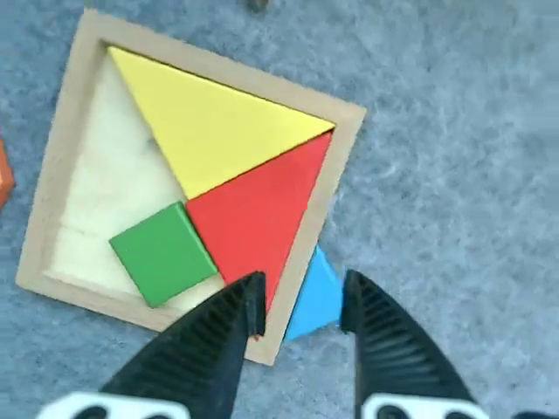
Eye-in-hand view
The point at (x=220, y=141) lies at roughly 157 mm from the camera.
Of the point at (x=460, y=389) and the point at (x=309, y=72), the more remote from the camera is the point at (x=309, y=72).
In camera coordinates, the point at (x=261, y=52) has a depth of 161 mm.
The z-distance from the camera to the point at (x=347, y=96) is 163 mm.
The camera is separated from the point at (x=233, y=16) by 159 mm.
The scene depth at the point at (x=293, y=294) is 167 mm.
